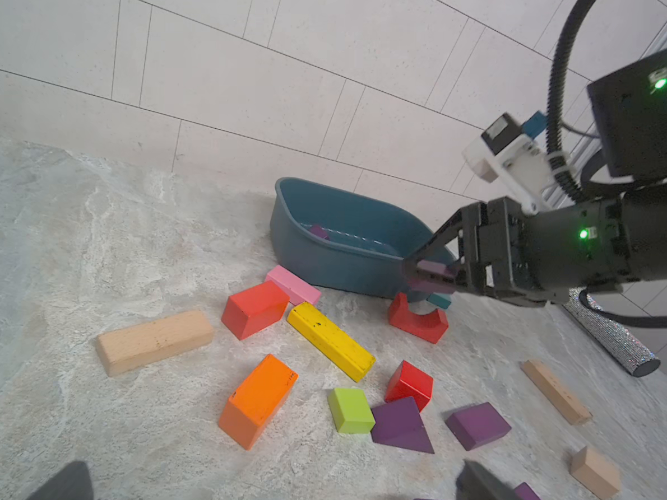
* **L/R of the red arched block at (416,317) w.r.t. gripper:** right
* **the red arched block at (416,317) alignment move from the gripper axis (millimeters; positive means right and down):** (175, 194)
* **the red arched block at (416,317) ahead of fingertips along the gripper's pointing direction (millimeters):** 328
